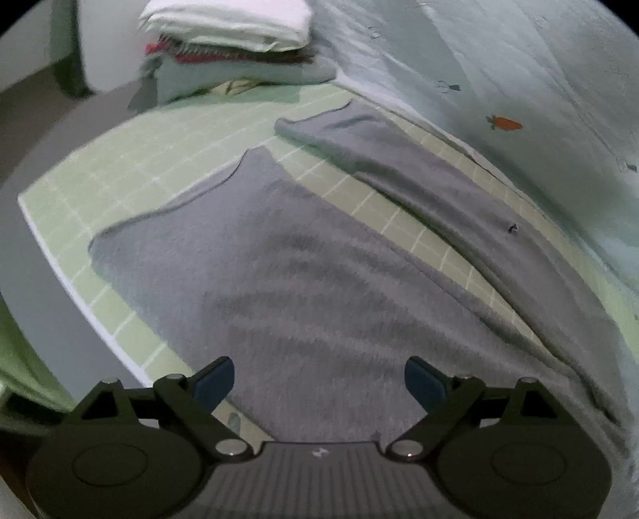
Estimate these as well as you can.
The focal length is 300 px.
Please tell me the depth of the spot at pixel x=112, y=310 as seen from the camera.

I'd estimate 19.9 cm.

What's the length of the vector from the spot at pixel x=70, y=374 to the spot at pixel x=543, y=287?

I get 55.2 cm.

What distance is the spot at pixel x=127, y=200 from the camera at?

That's 25.4 cm.

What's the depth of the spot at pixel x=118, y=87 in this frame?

About 37.6 cm from the camera.

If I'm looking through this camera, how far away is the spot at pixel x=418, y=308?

Looks like 27.1 cm.

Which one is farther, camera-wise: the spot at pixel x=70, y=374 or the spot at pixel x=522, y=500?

The farther one is the spot at pixel x=70, y=374.

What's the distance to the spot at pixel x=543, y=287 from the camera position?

That's 34.7 cm.

